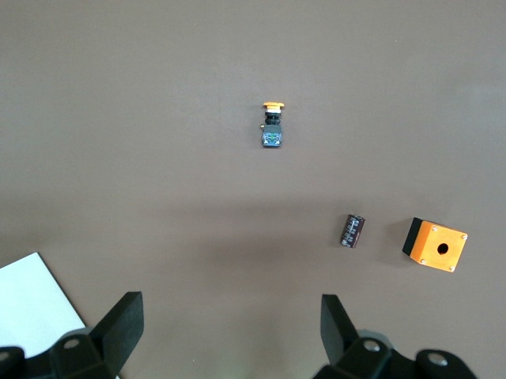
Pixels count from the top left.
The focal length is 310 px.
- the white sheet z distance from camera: 22 in
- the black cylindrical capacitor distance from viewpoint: 23 in
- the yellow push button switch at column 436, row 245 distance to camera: 22 in
